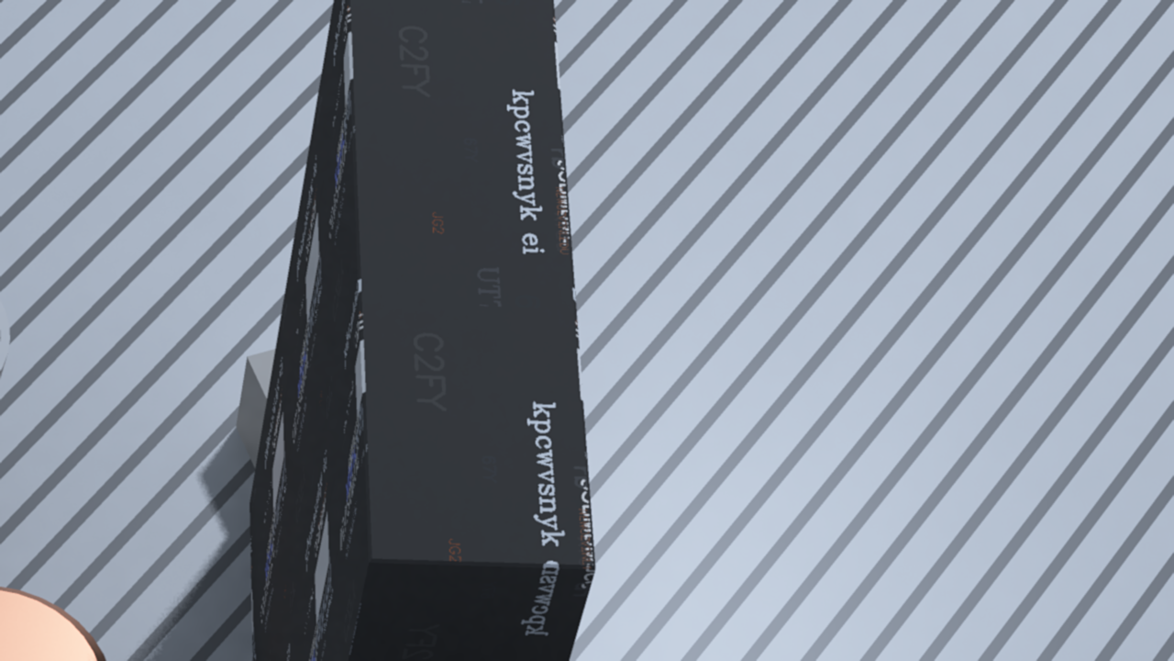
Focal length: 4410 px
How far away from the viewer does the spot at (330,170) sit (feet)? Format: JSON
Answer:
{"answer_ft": 4.2}
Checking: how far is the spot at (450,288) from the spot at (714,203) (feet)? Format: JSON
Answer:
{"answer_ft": 1.4}
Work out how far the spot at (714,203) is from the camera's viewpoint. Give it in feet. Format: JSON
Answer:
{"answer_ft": 5.3}
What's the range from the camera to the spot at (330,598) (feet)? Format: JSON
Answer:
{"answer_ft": 4.1}
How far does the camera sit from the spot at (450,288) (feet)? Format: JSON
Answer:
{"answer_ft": 3.9}
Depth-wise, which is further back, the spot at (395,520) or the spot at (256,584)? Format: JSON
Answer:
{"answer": "spot at (256,584)"}
